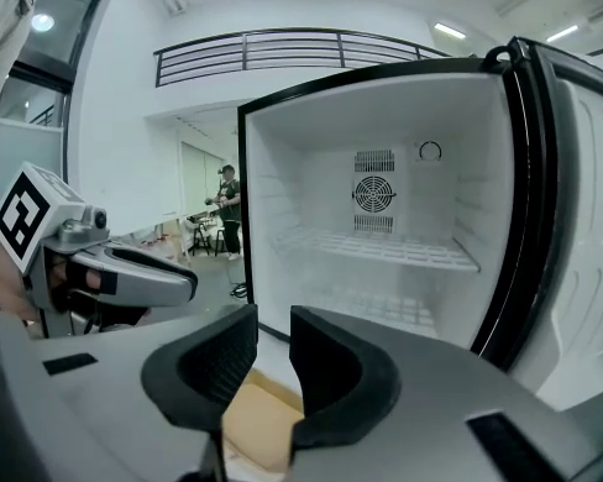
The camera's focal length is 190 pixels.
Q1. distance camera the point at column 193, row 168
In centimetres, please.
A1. 377.4 centimetres.

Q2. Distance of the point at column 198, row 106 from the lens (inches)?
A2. 80.0 inches.

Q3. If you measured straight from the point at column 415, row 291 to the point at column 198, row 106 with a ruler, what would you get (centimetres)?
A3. 314.1 centimetres.

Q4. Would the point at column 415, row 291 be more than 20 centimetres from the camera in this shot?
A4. Yes.

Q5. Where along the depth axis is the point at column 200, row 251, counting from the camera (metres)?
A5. 3.724 metres.

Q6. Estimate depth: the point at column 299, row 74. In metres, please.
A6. 1.997 metres.

